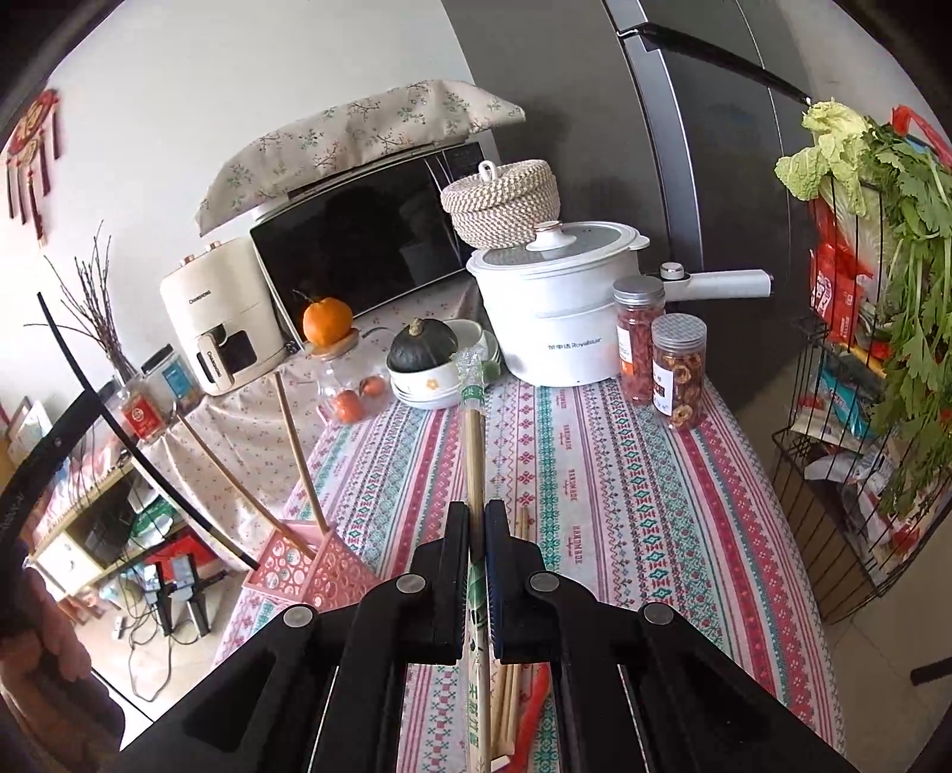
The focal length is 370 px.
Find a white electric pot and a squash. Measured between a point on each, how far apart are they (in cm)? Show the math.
White electric pot: at (547, 291), depth: about 37.5 cm
Squash: at (424, 345), depth: about 48.6 cm
Gap across the image: about 15.2 cm
Depth gap = 48.6 - 37.5 = 11.1 cm
Total distance = sqrt(gap across the image^2 + depth gap^2) = sqrt(15.2^2 + 11.1^2) = 18.8 cm
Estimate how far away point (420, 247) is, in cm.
61.1
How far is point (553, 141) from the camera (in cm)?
58.8
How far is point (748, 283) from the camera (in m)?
0.378
